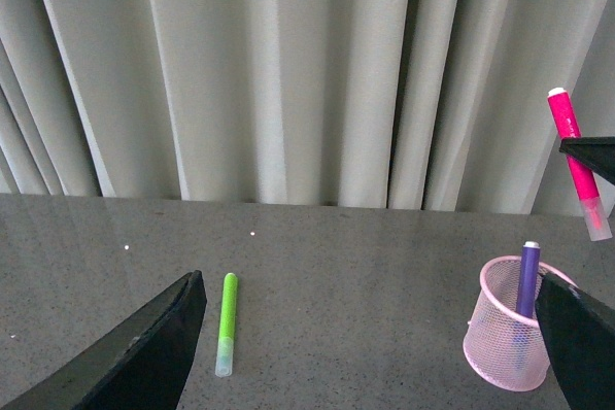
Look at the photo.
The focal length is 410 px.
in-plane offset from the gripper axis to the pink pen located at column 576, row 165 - right: 17.3 cm; down: 5.7 cm
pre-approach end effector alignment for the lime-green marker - left: 11.7 cm; down: 25.5 cm
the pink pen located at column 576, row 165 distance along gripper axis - 19.7 cm
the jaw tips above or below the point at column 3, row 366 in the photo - above
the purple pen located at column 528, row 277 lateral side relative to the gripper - right
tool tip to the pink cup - 30.3 cm
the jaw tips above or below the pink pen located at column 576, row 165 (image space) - below
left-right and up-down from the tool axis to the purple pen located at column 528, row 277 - right: 17.9 cm; down: 18.4 cm
